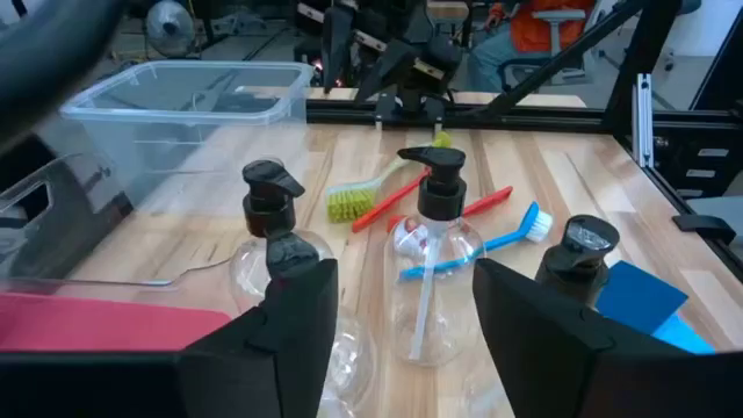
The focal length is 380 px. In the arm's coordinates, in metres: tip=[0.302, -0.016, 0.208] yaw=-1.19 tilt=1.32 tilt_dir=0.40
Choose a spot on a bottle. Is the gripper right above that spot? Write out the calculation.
Bottle: pixel (574, 271)
Spot straight below the gripper: below the picture
Gap right in the picture ≈ 0.077 m
Gap up in the picture ≈ 0.045 m
Picture right, in the arm's axes = (cos(yaw), sin(yaw)) = (cos(-1.19), sin(-1.19)) = (0.372, -0.928)
Picture up, in the arm's axes = (-sin(yaw), cos(yaw)) = (0.928, 0.372)
Move = gap right · picture right + gap up · picture up = 0.077 · (0.372, -0.928) + 0.045 · (0.928, 0.372) = (0.070, -0.055) m
New position = tip + move = (0.302, -0.016) + (0.070, -0.055) = (0.372, -0.071) m
Length of the move = √(0.070² + (-0.055)²) = 0.089 m
Lined up (within 0.02 m)? 0.089 ≥ 0.02, so no
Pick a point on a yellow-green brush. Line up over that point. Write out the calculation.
Yellow-green brush: pixel (352, 197)
Spot straight below the gripper: below the picture
Gap right in the picture ≈ -0.049 m
Gap up in the picture ≈ 0.317 m
Picture right, in the arm's axes = (cos(yaw), sin(yaw)) = (cos(-1.19), sin(-1.19)) = (0.372, -0.928)
Picture up, in the arm's axes = (-sin(yaw), cos(yaw)) = (0.928, 0.372)
Move = gap right · picture right + gap up · picture up = -0.049 · (0.372, -0.928) + 0.317 · (0.928, 0.372) = (0.276, 0.163) m
New position = tip + move = (0.302, -0.016) + (0.276, 0.163) = (0.578, 0.147) m
Length of the move = √(0.276² + 0.163²) = 0.321 m
Lined up already (within 0.02 m)? 0.321 ≥ 0.02, so no
